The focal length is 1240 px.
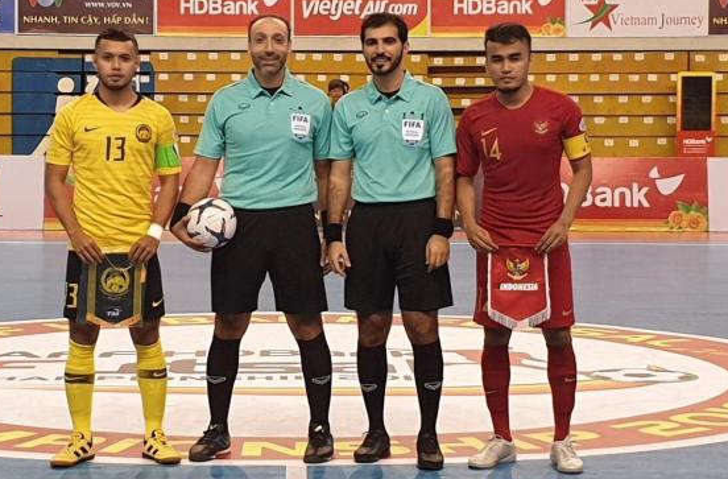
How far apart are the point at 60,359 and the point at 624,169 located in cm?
1324

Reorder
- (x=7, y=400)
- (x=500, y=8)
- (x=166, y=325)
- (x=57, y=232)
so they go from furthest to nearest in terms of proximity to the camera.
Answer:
(x=500, y=8) > (x=57, y=232) > (x=166, y=325) > (x=7, y=400)

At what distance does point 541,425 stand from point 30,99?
18.2 metres

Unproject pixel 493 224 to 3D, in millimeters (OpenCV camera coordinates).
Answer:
(592, -66, 5651)

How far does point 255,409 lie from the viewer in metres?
6.70

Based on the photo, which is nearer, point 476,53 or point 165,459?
point 165,459

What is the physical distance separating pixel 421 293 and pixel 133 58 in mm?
1683

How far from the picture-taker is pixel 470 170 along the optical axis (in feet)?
18.5

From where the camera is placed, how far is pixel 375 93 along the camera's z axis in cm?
573

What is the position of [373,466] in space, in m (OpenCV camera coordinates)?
(0.04, 1.02, 5.57)

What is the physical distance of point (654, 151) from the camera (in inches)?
918

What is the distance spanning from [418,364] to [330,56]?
17755mm

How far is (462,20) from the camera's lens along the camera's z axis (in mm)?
22720

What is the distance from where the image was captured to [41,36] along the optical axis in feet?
73.6

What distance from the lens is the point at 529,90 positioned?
562cm

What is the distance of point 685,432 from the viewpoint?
6183 mm

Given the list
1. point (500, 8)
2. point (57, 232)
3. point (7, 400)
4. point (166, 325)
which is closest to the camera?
point (7, 400)

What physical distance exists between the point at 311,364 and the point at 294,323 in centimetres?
21

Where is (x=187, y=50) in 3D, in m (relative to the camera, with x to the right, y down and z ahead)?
(-3.27, -3.50, 22.87)

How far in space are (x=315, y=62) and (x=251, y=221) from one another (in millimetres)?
17768

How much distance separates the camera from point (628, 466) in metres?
5.57

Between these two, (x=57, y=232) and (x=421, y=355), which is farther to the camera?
(x=57, y=232)
